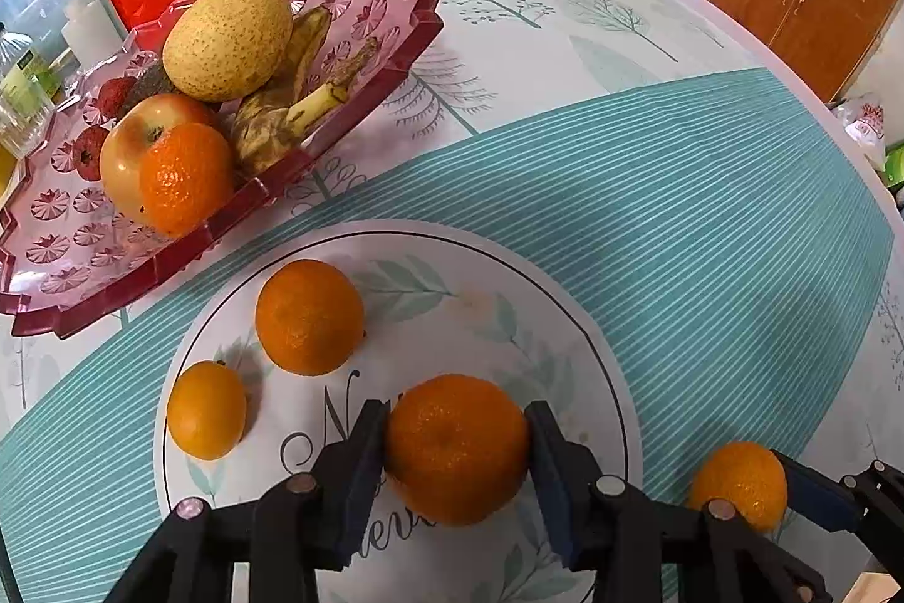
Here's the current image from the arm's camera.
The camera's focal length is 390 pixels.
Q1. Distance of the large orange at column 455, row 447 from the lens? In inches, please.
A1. Relative to the camera, the large orange at column 455, row 447 sits at a depth of 3.9 inches.

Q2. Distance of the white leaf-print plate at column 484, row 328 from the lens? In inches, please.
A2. Relative to the camera, the white leaf-print plate at column 484, row 328 sits at a depth of 5.8 inches.

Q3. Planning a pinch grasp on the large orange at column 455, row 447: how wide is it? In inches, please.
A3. The large orange at column 455, row 447 is roughly 1.6 inches across.

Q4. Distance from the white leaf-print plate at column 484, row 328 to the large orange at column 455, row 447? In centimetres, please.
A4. A string stretched from the large orange at column 455, row 447 to the white leaf-print plate at column 484, row 328 would measure 5.8 centimetres.

